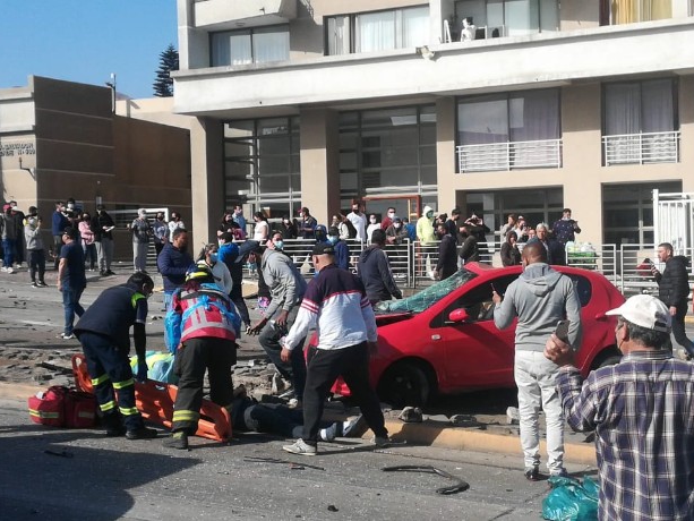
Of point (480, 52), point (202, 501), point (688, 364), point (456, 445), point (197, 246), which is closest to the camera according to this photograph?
point (688, 364)

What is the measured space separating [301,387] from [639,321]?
21.3 feet

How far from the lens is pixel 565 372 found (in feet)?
15.2

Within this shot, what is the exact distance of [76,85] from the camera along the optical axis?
35096 millimetres

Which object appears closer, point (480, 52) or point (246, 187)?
point (480, 52)

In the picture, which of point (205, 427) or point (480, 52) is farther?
point (480, 52)

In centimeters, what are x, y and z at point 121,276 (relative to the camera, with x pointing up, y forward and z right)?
(-43, 2754, -594)

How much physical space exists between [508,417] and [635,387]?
609 cm

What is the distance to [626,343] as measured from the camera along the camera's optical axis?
169 inches

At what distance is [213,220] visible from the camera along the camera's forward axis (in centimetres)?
3581

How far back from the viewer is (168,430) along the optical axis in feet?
32.0

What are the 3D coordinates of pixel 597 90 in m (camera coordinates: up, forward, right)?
(4.79, 29.26, 7.03)

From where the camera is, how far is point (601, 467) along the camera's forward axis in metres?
4.35

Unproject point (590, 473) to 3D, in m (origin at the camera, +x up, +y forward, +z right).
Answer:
(-1.68, 8.19, 1.91)

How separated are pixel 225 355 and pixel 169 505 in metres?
2.06

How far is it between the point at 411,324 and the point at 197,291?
2.57 meters

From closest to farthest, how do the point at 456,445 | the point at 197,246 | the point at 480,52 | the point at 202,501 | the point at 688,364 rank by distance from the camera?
the point at 688,364
the point at 202,501
the point at 456,445
the point at 480,52
the point at 197,246

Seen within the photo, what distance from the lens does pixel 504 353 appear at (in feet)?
35.7

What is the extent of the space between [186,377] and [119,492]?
150 centimetres

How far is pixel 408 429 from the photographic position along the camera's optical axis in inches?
369

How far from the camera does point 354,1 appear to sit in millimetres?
32468

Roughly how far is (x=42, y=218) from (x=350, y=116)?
34.5 ft

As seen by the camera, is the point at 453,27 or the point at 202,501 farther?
the point at 453,27
